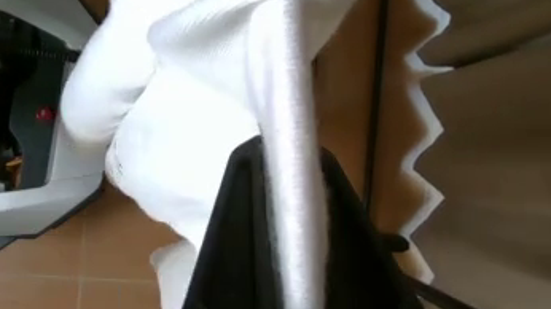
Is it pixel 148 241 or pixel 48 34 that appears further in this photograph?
pixel 148 241

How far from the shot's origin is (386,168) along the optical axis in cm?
127.0

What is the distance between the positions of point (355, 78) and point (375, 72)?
0.051 m

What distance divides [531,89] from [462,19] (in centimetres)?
32.3

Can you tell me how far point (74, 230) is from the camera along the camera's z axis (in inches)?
43.84

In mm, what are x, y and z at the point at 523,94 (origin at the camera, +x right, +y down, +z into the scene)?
(435, -104, 934)

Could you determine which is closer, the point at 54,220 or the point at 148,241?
the point at 54,220

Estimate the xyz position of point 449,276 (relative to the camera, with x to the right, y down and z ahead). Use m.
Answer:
(0.371, 0.261, 1.107)

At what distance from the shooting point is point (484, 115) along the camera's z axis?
1.068m

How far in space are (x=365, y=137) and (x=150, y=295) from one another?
0.632 meters

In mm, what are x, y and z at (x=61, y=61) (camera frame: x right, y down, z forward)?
(-376, -164, 886)

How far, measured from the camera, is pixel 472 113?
1106 mm

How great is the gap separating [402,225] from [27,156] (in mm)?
866

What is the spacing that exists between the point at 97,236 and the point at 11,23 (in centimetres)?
48.8

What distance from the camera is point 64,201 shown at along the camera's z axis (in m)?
0.886

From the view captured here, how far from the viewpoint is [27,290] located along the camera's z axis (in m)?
1.093

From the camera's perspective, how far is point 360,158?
125.9cm

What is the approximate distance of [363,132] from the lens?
1.260m

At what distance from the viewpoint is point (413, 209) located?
1.285 meters

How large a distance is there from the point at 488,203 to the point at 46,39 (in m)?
0.896
